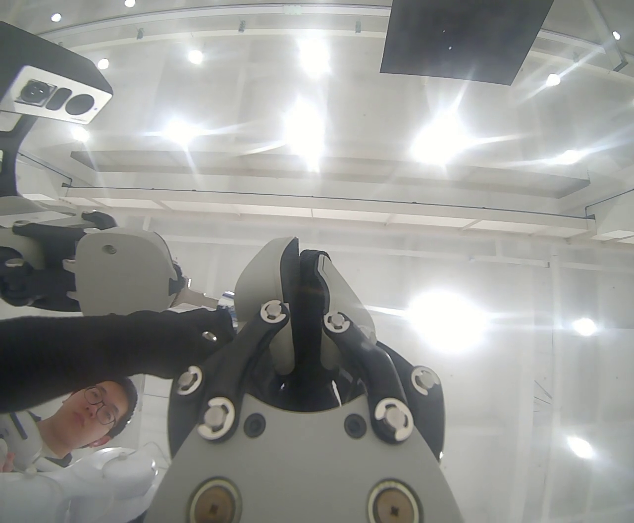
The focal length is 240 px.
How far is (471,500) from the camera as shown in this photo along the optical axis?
267.6 centimetres

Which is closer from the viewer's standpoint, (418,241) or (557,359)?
(557,359)

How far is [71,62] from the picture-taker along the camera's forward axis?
0.399 ft

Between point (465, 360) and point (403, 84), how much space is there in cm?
471.3

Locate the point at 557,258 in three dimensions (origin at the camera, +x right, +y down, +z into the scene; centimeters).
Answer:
(456.5, -5.4, 403.6)

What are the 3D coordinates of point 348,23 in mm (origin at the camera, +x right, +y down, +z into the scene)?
(662, -3935, 3663)

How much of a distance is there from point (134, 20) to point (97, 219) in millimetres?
5963

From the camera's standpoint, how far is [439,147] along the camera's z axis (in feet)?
14.044

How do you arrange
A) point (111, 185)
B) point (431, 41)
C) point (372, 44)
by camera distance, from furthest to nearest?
point (111, 185)
point (372, 44)
point (431, 41)

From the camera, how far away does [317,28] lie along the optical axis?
373.5 cm

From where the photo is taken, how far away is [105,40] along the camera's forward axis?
12.568 ft

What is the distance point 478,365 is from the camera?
351.4 cm

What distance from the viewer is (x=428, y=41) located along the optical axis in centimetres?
271.2

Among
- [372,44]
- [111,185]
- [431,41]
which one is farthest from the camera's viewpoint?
[111,185]

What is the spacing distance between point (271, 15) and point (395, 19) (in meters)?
2.305

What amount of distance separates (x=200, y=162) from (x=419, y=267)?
16.943ft

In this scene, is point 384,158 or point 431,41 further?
point 384,158

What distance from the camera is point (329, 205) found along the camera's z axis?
4.804 meters

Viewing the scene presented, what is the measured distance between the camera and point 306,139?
15.138ft

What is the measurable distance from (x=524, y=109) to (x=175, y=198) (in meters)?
7.055

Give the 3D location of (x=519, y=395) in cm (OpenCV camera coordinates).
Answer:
(298.4, 189.3, 310.6)

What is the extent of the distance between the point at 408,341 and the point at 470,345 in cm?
93.3
